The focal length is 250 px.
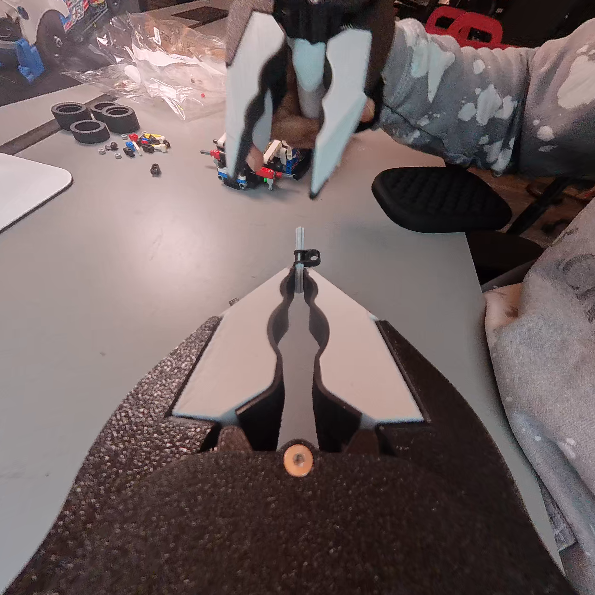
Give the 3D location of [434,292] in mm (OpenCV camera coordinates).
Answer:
(140, -5, 261)

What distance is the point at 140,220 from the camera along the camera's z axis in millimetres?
279

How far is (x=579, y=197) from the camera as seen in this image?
5.889ft

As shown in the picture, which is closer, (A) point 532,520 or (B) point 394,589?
(B) point 394,589

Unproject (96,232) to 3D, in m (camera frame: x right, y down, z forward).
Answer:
(-0.206, -0.067, 0.261)

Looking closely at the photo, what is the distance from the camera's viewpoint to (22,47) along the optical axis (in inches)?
15.07

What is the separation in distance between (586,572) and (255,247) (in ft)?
1.068

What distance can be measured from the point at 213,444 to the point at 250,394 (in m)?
0.014

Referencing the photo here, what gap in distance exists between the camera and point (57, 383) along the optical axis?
0.580ft

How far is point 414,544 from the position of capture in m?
0.042

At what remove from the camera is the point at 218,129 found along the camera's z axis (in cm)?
42.0

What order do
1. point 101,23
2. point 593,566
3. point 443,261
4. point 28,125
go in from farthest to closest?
point 101,23
point 28,125
point 443,261
point 593,566

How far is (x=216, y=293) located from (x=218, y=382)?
0.564ft

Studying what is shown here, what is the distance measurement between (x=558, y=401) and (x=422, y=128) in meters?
0.292

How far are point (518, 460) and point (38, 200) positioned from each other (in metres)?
0.493

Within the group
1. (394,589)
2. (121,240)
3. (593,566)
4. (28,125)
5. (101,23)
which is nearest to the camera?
(394,589)

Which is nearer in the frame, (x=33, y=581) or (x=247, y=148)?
(x=33, y=581)

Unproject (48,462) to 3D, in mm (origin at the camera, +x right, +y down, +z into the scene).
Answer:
(-147, 97, 152)

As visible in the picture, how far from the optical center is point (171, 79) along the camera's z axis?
44.5 centimetres

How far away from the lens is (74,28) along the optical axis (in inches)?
16.75

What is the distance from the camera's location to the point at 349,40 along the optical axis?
14.9 cm

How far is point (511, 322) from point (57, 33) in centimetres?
74.7
